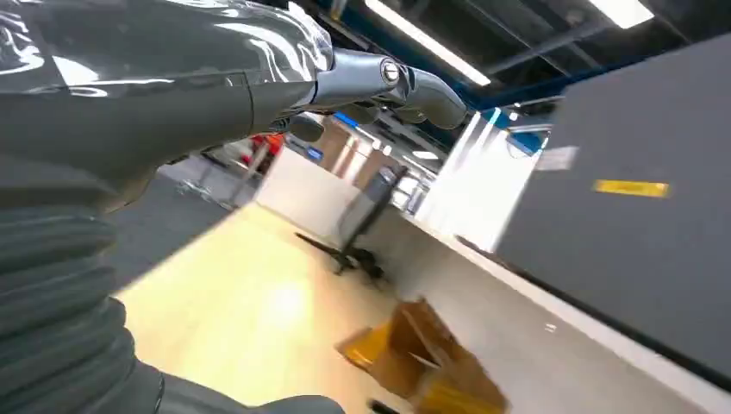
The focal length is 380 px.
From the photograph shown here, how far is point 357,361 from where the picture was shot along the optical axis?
63.9 cm

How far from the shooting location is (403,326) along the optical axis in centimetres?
75.6
